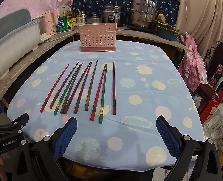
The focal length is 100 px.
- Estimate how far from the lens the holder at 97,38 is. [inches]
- 16.8 inches.
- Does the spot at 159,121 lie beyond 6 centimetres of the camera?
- Yes.
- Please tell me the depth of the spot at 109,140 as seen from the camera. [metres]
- 0.179 metres.
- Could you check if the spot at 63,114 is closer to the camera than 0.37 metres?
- Yes.
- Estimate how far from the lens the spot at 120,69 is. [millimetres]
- 351 millimetres.
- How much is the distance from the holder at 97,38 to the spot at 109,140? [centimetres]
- 44.1 centimetres.
